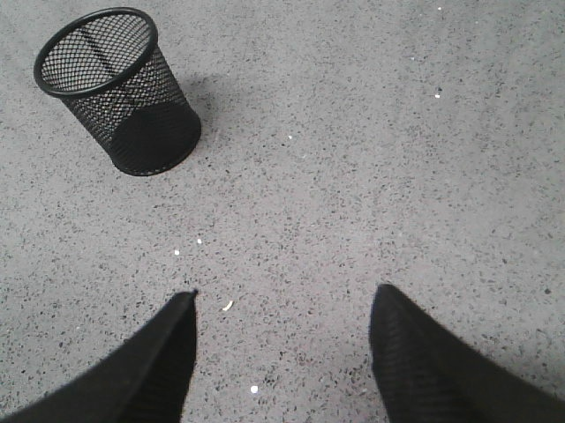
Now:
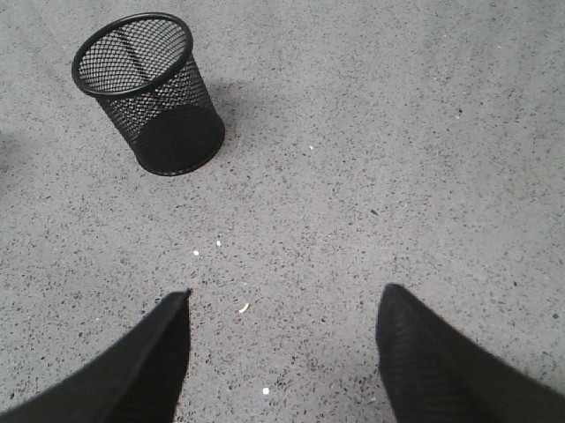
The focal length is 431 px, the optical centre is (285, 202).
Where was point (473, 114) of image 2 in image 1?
[453, 91]
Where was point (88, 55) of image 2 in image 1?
[51, 56]
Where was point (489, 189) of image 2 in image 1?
[473, 167]
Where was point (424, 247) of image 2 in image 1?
[409, 230]
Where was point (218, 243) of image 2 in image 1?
[199, 241]
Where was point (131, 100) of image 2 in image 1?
[96, 99]
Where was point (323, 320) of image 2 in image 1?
[310, 312]
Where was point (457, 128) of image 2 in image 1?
[438, 107]
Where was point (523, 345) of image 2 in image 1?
[516, 324]
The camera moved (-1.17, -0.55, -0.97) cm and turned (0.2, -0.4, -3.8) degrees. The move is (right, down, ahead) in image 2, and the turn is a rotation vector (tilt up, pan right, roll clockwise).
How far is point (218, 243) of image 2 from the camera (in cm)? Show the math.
Match in image 1: (199, 241)
Lens distortion: small
Without the rotation = (199, 241) rotated by (-0.2, 0.4, 3.8) degrees = (200, 237)
Parallax in x = 200 - 218 = -18 px
Pixels from centre = 200 - 285 = -85 px
Depth = (focal length * move right - pixels from centre * move ahead) / parallax = (431 * (-1.17) - (-85) * (-0.97)) / (-18) = (-504.27 - 82.45) / (-18) = -586.72 / (-18) = 32.6 cm
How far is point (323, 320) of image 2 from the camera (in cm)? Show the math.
Match in image 1: (310, 312)
Lens distortion: small
Without the rotation = (310, 312) rotated by (-0.2, 0.4, 3.8) degrees = (306, 315)
Parallax in x = 306 - 323 = -17 px
Pixels from centre = 306 - 285 = 21 px
Depth = (focal length * move right - pixels from centre * move ahead) / parallax = (431 * (-1.17) - 21 * (-0.97)) / (-17) = (-504.27 - (-20.37)) / (-17) = -483.9 / (-17) = 28.5 cm
